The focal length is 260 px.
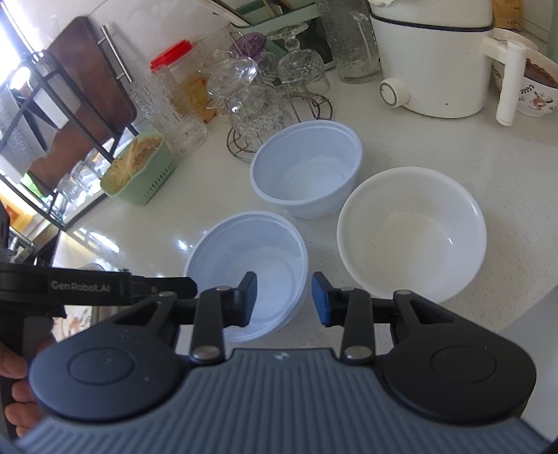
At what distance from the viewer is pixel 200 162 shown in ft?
1.321

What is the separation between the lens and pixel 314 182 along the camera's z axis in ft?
0.966

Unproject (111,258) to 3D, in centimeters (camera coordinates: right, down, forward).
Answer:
(-28.6, 7.1, 35.7)

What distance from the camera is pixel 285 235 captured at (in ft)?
0.750

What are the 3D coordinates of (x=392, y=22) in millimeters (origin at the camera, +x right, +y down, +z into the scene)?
(121, -215, 209)

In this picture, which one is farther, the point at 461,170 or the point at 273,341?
the point at 461,170

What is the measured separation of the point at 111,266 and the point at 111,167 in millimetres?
195

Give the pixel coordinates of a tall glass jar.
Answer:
(174,104)

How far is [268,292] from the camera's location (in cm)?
23.5

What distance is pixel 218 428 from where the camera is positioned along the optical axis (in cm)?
3.3

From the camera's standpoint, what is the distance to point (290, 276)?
236mm

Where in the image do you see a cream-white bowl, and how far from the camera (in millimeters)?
[411, 230], 221 millimeters

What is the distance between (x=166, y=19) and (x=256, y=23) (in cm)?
20.4

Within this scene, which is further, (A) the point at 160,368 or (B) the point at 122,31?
(B) the point at 122,31

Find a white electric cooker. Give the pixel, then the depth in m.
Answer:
[432,56], 0.210 m

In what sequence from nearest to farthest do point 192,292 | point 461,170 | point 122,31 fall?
point 192,292, point 461,170, point 122,31

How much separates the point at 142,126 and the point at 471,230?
26.48 inches

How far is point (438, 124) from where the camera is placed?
27.7 centimetres

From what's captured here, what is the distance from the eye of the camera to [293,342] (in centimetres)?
20.4

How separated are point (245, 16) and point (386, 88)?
285 mm
